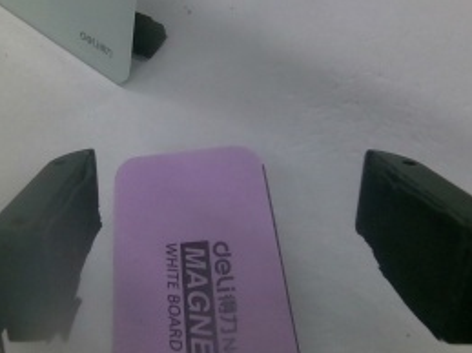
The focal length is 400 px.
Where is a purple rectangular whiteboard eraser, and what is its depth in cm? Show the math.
Location: (203, 313)
Edge pixels: (115, 257), (279, 257)
Size in pixels = 279 - 115 = 164 px
Actual size ≈ 4.9 cm
Distance = focal length × actual size / size in pixels = 400 × 4.9 / 164 = 12.0 cm
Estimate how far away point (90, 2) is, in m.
0.17
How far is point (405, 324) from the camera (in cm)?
13.0
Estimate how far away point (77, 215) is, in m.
0.09
